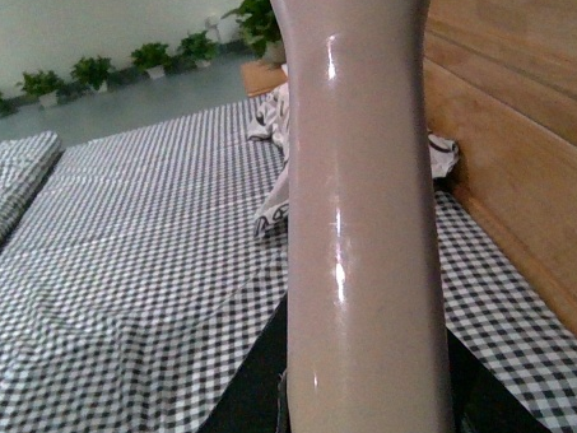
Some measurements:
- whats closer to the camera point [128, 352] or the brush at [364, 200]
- The brush at [364, 200].
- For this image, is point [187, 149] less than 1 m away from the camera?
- No.
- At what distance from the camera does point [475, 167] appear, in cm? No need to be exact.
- About 81 cm.
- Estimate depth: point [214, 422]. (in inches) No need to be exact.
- About 3 in.
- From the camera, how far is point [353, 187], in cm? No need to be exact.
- About 8 cm.
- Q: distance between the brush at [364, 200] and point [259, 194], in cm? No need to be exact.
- About 101 cm.
